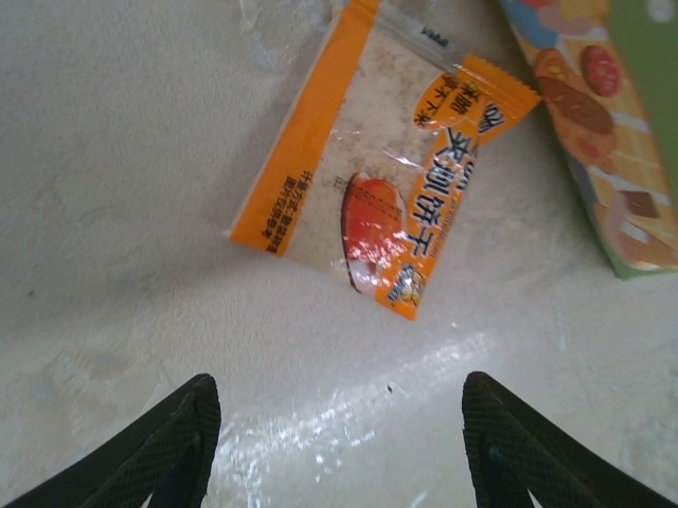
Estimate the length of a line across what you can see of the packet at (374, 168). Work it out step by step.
Real size ≈ 9.1 cm
Opposite edges: (318, 269), (446, 42)
Size in the image = √((446 - 318)² + (269 - 42)²) = 261 px
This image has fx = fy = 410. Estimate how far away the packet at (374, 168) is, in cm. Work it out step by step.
Distance = focal length · real size / size in the image = 410 · 9.1 / 261 = 14.3 cm
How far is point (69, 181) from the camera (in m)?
0.130
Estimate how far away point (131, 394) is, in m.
0.140
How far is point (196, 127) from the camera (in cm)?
13.9
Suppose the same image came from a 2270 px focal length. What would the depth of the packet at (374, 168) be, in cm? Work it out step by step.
Distance = focal length · real size / size in the image = 2270 · 9.1 / 261 = 79.1 cm
